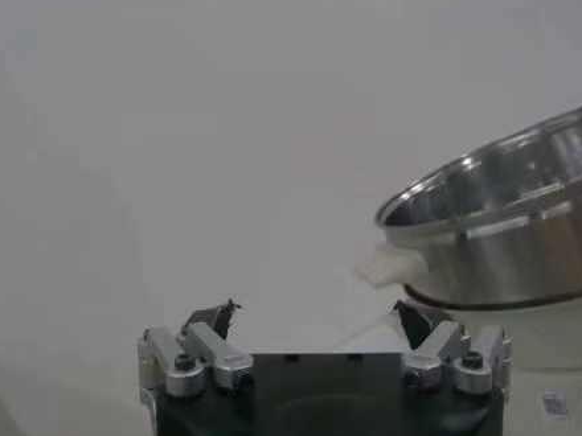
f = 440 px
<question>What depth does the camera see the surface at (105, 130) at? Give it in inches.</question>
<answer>Estimated at 25.5 in.</answer>
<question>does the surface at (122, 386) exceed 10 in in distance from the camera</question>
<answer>yes</answer>
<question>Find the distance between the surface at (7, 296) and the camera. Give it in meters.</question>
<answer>0.671 m, roughly.</answer>
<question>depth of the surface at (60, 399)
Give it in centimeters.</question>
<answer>Looks like 68.9 cm.</answer>
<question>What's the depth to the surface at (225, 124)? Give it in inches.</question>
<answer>Around 25.7 in.</answer>
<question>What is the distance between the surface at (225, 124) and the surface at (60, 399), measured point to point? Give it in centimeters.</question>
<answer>~50.5 cm</answer>
